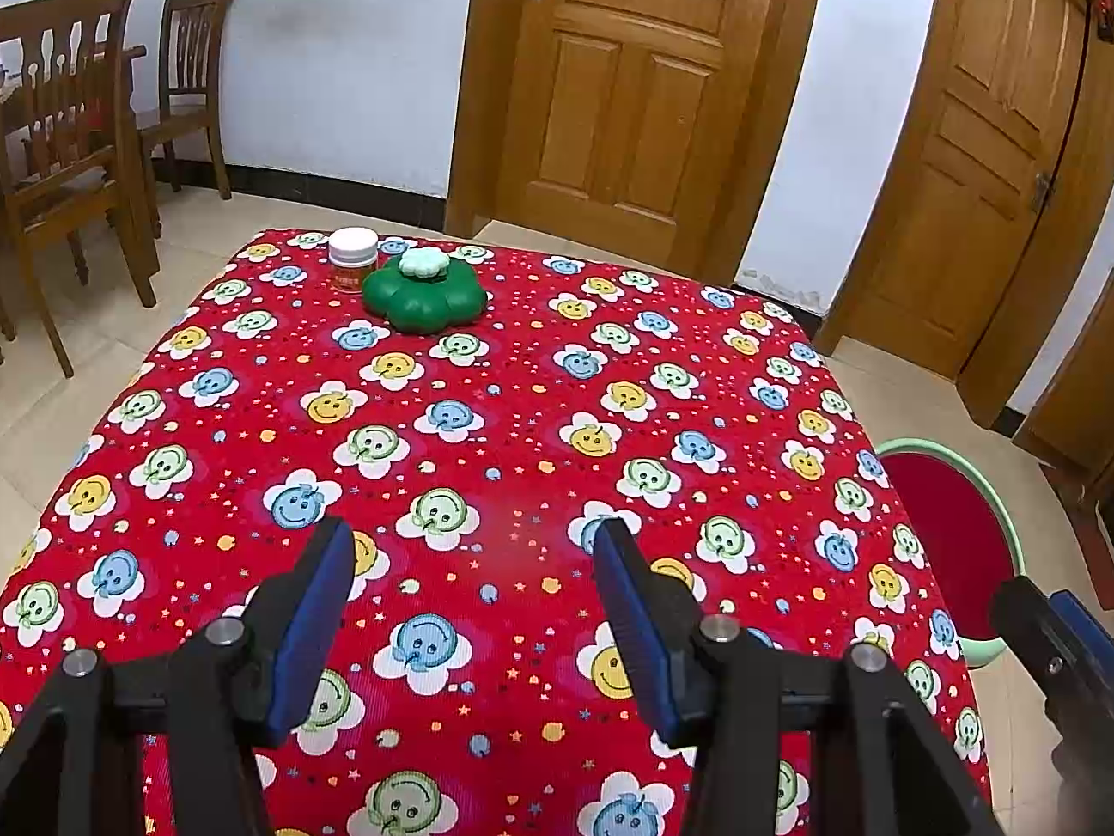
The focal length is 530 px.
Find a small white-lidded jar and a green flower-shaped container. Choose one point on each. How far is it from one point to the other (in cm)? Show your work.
Small white-lidded jar: at (355, 252), depth ≈ 39.5 cm
Green flower-shaped container: at (426, 306), depth ≈ 37.6 cm
Gap in the image plane ≈ 7.6 cm
Depth gap = 39.5 - 37.6 = 1.9 cm
Distance = √(gap in the image plane² + depth gap²) = √(7.6² + 1.9²) = 7.8 cm
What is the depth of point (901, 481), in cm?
41.4
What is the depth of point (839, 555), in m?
0.26
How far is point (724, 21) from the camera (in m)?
1.21
